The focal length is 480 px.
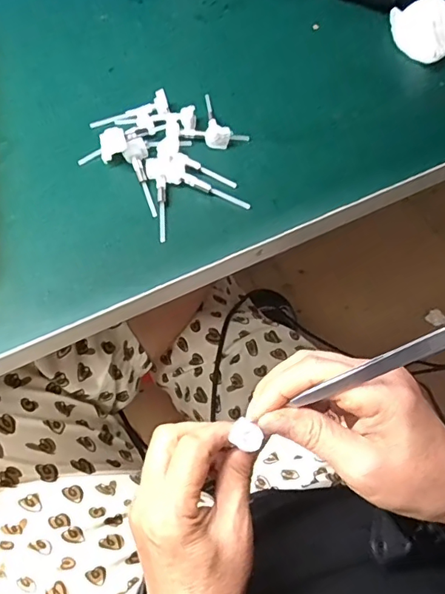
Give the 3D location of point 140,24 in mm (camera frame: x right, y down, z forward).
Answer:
(-80, -264, 483)

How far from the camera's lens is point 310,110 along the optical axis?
406 millimetres

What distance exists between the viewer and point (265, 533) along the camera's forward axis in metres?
0.37

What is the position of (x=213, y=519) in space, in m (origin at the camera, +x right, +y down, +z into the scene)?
(-0.005, 0.125, 0.263)

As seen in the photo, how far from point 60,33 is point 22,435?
14.83 inches

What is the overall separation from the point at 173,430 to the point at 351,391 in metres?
0.11

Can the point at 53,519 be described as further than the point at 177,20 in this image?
No

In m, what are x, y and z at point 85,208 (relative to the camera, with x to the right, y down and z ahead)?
(-0.101, -0.065, 0.355)

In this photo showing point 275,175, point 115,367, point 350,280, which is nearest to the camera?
point 275,175

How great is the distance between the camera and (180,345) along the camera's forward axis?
539 millimetres

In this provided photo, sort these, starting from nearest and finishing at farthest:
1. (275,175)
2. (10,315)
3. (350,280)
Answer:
(10,315)
(275,175)
(350,280)

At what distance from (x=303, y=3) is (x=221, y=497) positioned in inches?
17.64

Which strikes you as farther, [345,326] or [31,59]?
[345,326]

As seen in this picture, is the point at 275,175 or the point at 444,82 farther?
the point at 444,82

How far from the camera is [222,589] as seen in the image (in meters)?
0.25

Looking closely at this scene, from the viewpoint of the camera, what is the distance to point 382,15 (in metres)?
0.45

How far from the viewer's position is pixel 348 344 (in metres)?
1.10

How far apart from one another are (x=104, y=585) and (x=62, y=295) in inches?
9.58

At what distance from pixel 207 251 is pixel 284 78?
19.6 centimetres

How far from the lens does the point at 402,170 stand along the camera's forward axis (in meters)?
0.37

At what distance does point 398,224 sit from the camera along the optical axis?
46.59 inches

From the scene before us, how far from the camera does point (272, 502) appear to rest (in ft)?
1.31

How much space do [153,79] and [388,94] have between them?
0.661 feet
